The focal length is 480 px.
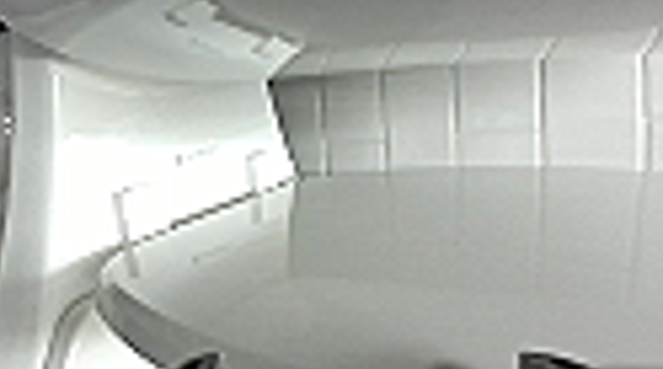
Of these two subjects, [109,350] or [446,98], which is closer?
[109,350]

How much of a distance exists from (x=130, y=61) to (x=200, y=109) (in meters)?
0.107

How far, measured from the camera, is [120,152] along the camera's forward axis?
1.055ft

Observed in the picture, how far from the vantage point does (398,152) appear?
57.9 centimetres

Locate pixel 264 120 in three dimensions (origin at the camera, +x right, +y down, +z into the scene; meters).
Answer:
(-0.068, -0.065, 0.479)

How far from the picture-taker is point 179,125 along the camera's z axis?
373mm

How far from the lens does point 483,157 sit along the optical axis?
55.7 cm

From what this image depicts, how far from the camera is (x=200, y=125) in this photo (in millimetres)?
397

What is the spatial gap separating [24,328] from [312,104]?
0.421 metres

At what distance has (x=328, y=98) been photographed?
600 millimetres

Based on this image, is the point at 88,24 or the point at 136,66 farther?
the point at 136,66

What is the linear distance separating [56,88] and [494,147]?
442 millimetres

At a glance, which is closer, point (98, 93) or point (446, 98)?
point (98, 93)

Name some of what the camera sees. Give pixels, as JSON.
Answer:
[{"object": "glossy lid", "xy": [483, 259]}]

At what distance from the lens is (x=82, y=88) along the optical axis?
298 mm

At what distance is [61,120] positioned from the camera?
0.285 metres

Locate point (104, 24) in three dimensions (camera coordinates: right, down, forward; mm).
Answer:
(-118, -84, 238)
